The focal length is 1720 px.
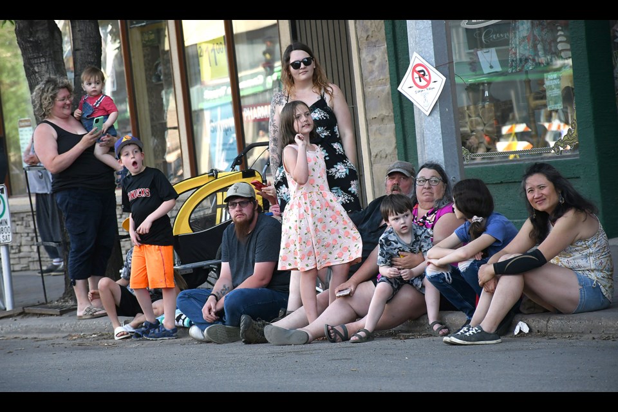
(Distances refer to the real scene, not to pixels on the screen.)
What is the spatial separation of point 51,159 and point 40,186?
8.18 m

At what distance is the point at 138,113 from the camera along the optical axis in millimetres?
28297

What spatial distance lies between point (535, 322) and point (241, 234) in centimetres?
340

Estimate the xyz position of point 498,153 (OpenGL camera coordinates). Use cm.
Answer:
(225, 62, -2034)

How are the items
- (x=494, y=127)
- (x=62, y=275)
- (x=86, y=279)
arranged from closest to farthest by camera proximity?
(x=86, y=279) < (x=494, y=127) < (x=62, y=275)

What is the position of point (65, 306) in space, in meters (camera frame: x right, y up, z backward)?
(-2.65, -1.09, -18.70)

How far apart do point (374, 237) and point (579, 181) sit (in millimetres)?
5479

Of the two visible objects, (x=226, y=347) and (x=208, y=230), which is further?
(x=208, y=230)

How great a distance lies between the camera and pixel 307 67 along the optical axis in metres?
14.5

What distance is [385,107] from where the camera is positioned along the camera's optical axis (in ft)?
72.6

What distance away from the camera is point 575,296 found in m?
11.6

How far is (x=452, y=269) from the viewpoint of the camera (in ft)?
39.9

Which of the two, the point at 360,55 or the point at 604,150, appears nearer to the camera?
the point at 604,150

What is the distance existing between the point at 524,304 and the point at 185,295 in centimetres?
354

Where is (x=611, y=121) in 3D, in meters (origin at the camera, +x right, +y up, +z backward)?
(3.27, 0.91, -18.53)

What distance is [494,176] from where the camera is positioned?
20.1m

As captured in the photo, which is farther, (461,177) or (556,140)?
(556,140)

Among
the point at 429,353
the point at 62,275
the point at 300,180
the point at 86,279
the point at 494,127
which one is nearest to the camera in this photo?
the point at 429,353

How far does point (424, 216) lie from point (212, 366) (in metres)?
2.53

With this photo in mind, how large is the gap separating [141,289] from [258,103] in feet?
35.6

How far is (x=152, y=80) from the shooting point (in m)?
28.0

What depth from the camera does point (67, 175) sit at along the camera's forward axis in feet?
55.4

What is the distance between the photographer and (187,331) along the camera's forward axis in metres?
15.8
